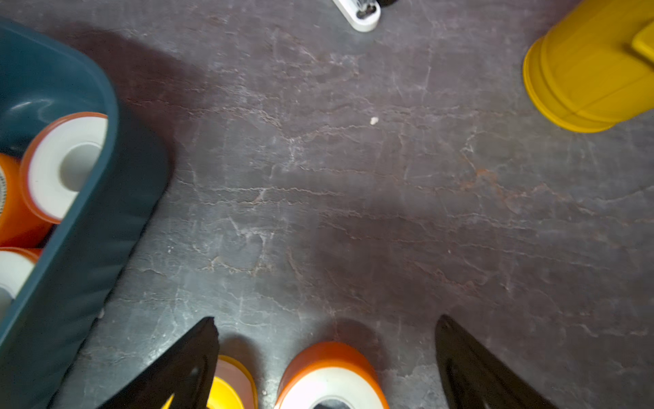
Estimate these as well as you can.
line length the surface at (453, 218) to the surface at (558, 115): 12.0 cm
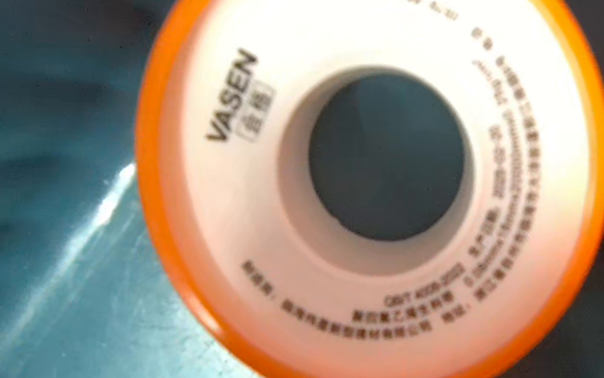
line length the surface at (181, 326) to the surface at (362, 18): 7.3 cm
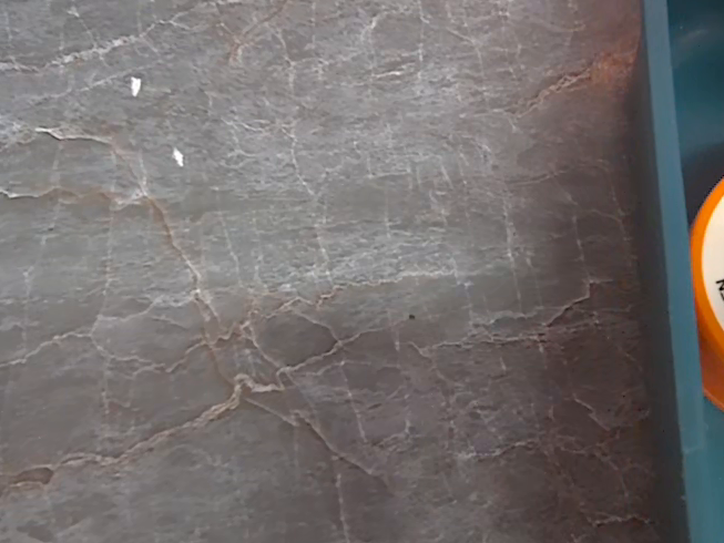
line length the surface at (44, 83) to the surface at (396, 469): 16.3 cm
